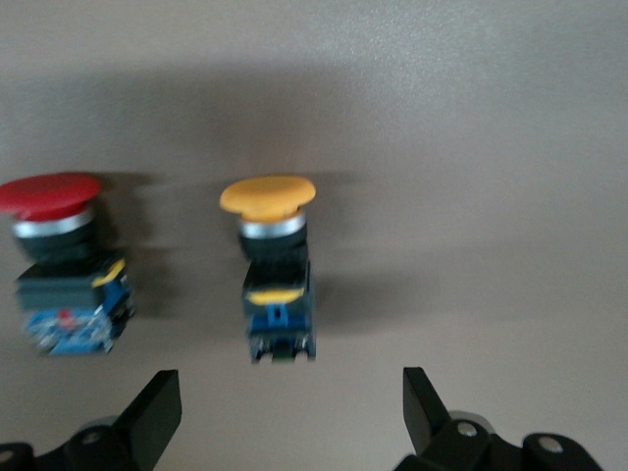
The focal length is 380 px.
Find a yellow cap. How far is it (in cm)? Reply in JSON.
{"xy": [271, 198], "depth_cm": 15.0}
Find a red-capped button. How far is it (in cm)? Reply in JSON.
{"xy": [55, 196], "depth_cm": 15.1}
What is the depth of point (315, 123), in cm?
16.6
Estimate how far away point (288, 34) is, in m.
0.153
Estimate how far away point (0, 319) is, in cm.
19.9
